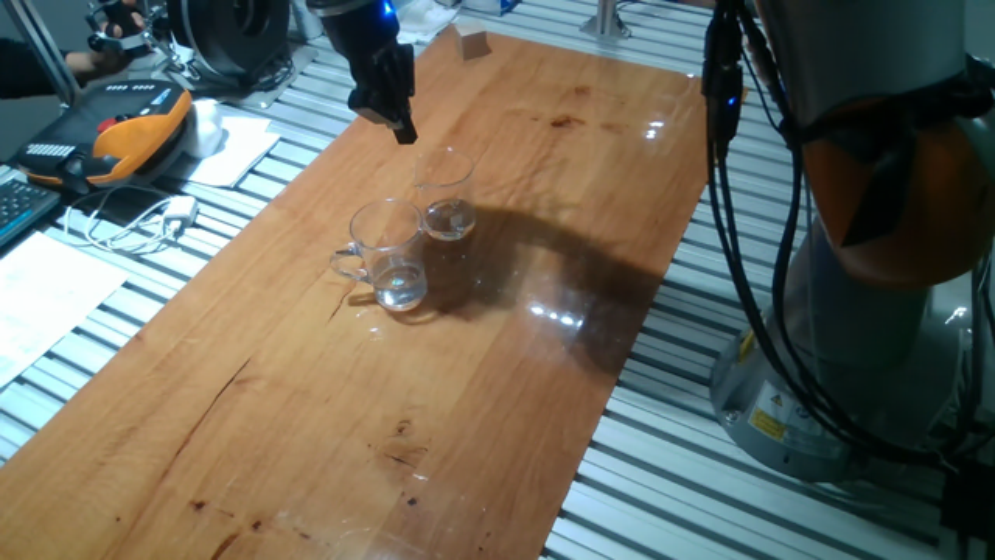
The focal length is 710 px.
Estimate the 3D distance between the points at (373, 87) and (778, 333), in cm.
48.4
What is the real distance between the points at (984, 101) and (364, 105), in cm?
53.7
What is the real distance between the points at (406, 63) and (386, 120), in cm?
8.3
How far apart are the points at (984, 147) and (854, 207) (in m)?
0.083
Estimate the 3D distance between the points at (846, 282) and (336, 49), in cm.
53.3
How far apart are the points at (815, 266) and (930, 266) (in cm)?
18.8
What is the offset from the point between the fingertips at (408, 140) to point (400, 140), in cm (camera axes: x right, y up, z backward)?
-0.7, -0.4, 1.8
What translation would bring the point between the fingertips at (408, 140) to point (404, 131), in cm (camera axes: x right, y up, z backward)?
-0.1, 0.7, 2.2
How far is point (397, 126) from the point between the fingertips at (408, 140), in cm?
3.5
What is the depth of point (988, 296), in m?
0.504
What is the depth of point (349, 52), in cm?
73.3
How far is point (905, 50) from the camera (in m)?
0.451
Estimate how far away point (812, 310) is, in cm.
66.7
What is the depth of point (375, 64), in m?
0.755
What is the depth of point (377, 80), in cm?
75.9
